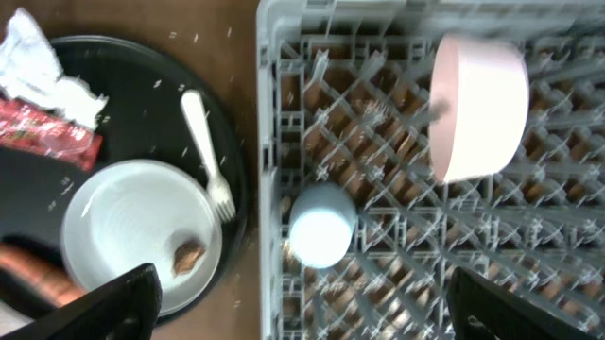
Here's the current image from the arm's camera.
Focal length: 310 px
<question>Would moving the gripper right in the camera's view bring it closer to the red snack wrapper?</question>
<answer>no</answer>
<question>Would shoving the red snack wrapper leftward bring it closer to the middle of the picture?</question>
<answer>no</answer>
